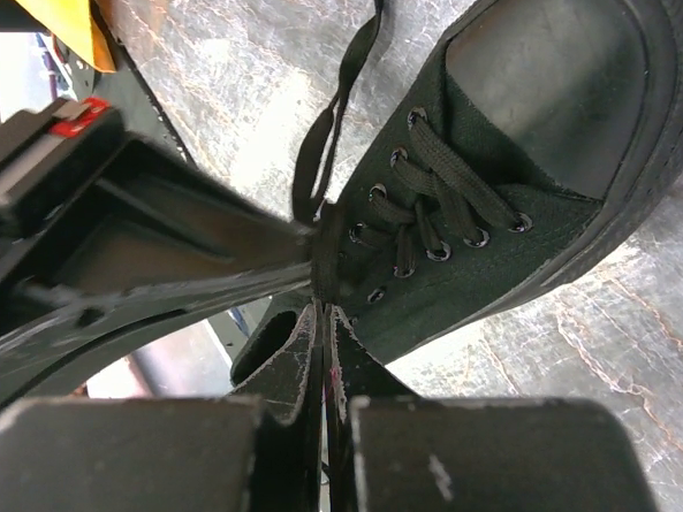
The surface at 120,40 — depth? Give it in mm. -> 366
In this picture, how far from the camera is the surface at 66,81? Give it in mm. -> 464
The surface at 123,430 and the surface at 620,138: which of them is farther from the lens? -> surface at 620,138
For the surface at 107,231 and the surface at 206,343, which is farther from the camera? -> surface at 206,343
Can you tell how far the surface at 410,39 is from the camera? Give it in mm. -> 190
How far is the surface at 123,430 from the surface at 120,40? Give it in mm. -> 420
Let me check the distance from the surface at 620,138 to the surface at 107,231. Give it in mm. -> 154
